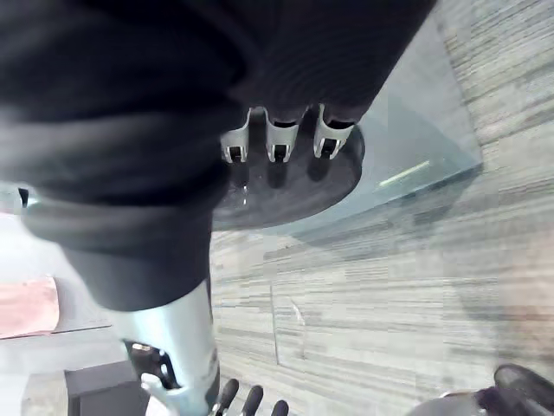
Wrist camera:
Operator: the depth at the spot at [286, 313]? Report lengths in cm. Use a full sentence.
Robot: Relative to the camera, the spot at [286, 313] sits at a depth of 94.0 centimetres.
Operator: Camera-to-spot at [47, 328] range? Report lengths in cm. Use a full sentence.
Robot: From where the picture was taken, the spot at [47, 328] is about 123.1 centimetres away.
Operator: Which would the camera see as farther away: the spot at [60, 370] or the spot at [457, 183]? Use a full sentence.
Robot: For the spot at [60, 370] versus the spot at [457, 183], the deeper object is the spot at [60, 370].
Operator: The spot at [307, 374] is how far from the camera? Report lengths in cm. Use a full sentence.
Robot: From where the picture was taken, the spot at [307, 374] is about 83.7 centimetres away.
